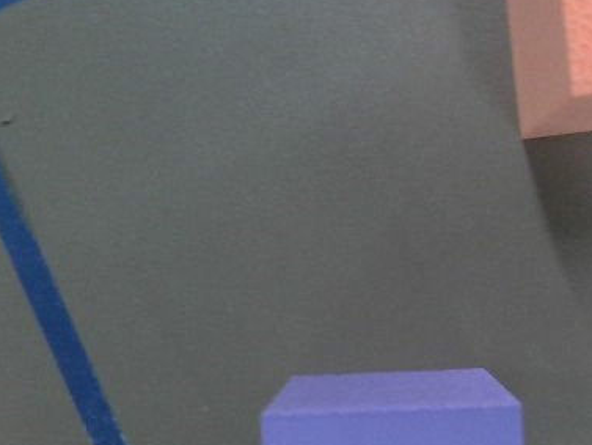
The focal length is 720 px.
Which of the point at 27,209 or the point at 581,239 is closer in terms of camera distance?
the point at 581,239

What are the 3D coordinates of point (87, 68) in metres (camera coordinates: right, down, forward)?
(-0.065, -0.048, 0.241)

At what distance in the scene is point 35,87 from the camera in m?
0.243

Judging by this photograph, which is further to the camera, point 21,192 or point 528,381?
point 21,192

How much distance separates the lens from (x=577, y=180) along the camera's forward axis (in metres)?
0.222

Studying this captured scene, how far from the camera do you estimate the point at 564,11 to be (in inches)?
6.42

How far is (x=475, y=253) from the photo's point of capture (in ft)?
0.736

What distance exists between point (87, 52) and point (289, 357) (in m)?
0.116

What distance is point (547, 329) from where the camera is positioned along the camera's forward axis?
0.723 feet

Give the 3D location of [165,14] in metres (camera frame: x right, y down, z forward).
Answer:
(-0.040, -0.065, 0.239)

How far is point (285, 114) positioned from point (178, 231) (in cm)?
5.0

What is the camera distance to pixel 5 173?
24.2 cm

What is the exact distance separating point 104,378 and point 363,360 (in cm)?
8.3

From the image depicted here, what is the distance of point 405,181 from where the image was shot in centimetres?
22.8

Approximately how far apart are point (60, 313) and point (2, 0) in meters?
0.101

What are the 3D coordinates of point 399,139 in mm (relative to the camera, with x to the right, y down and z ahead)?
(33, -26, 229)

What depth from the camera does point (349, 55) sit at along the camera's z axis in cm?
23.2

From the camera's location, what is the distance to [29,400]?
0.238 metres

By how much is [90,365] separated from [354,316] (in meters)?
0.085

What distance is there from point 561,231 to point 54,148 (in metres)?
0.163

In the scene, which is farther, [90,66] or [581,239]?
[90,66]
